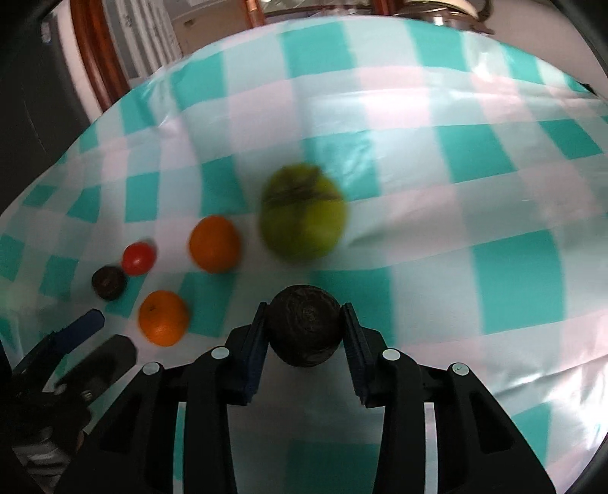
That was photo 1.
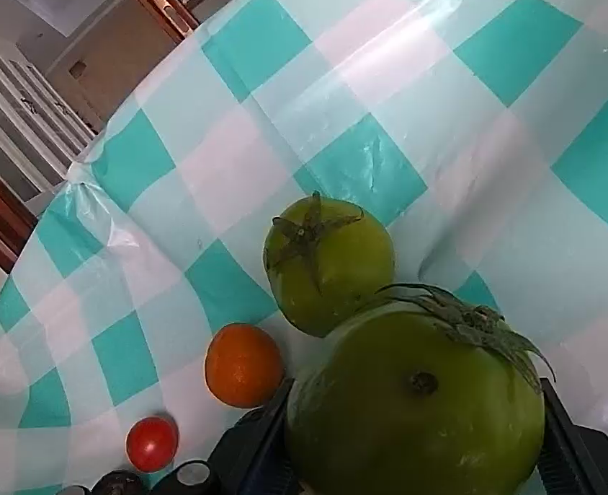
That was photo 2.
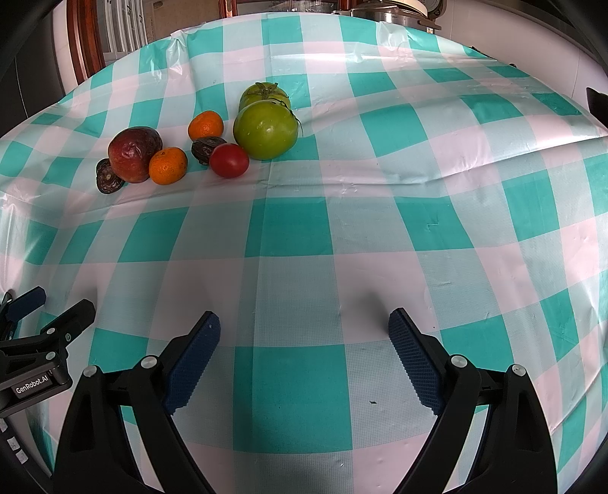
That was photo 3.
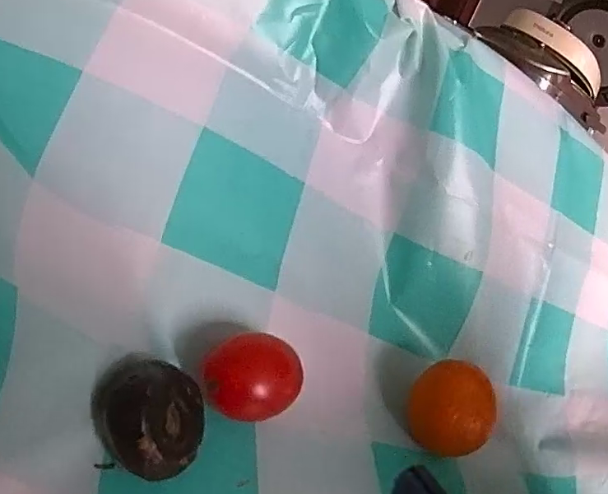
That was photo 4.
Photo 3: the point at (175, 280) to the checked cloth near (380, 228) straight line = 14.1cm
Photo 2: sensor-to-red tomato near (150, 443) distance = 24.9cm
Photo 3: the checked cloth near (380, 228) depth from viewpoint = 15.5cm
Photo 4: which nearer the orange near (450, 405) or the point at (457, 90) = The orange near (450, 405)
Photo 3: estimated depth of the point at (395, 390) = 9.4cm
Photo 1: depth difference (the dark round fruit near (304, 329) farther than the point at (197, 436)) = 6.0cm
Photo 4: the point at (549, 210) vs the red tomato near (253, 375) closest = The red tomato near (253, 375)
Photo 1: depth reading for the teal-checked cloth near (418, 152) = 15.2cm
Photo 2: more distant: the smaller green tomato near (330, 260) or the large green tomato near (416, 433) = The smaller green tomato
